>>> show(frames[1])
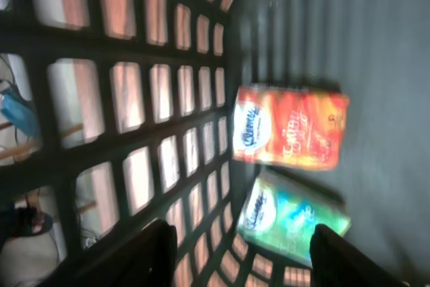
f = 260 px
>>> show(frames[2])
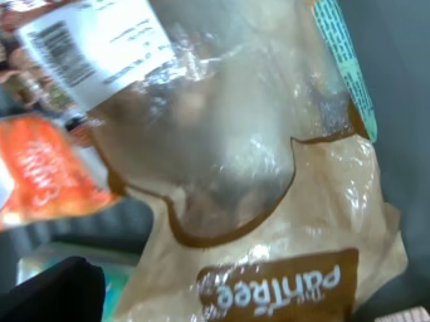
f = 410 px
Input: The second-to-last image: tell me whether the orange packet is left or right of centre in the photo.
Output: right
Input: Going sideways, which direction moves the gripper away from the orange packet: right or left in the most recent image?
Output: right
